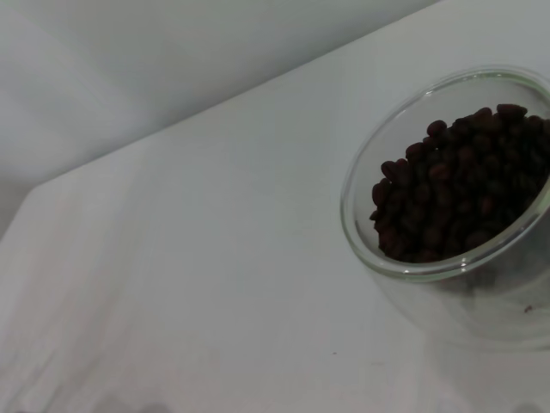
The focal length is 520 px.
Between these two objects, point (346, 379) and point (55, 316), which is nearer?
point (346, 379)

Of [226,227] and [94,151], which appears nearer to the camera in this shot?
[226,227]

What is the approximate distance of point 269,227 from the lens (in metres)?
0.368

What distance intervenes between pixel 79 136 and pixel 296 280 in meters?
0.472

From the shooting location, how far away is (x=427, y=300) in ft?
0.825

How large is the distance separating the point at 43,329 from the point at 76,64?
11.06 inches

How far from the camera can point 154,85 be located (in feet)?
1.849

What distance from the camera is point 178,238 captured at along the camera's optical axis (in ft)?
1.473

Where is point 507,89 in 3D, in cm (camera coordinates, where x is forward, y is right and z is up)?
(19.2, 8.3, 4.3)

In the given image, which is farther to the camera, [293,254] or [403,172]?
[293,254]

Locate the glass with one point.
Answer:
(447, 267)

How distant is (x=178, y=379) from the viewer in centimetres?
35.2

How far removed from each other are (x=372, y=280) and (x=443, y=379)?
6.8 cm

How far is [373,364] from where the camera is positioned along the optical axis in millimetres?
255

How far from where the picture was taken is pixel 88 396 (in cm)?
41.9

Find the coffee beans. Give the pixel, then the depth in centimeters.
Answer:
[455, 189], 19.9 centimeters

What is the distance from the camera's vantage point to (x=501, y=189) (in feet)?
0.626

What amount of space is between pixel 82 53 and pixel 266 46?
0.203 meters

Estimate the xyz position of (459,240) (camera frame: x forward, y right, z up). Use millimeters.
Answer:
(186, 63, -12)
